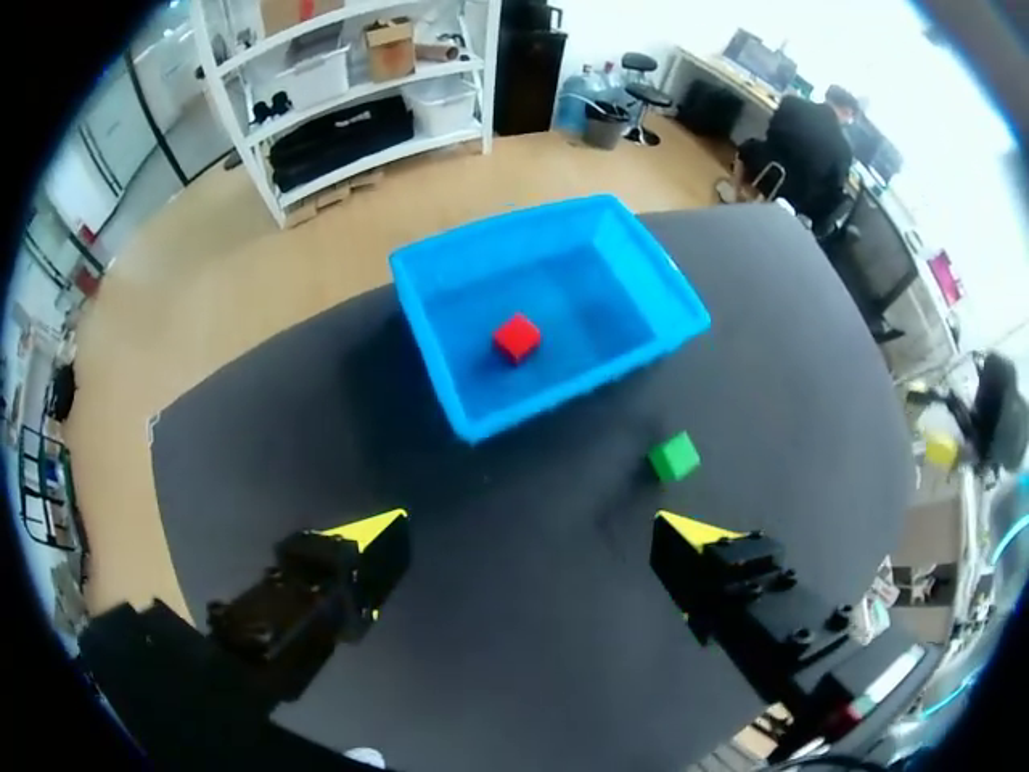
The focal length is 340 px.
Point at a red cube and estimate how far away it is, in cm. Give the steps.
Pixel: (516, 338)
Endpoints: (502, 353), (532, 323)
Apparent size = sqrt((532 - 502)**2 + (353 - 323)**2) = 42 px
True size ~ 3.5 cm
Depth = focal length * true size / apparent size = 340 * 3.5 / 42 = 28.3 cm
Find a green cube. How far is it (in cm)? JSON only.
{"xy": [672, 459], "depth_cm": 25.9}
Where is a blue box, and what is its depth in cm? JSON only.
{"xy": [573, 264], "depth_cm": 33.9}
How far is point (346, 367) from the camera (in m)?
0.286
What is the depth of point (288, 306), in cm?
107.4
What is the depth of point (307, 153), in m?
0.977
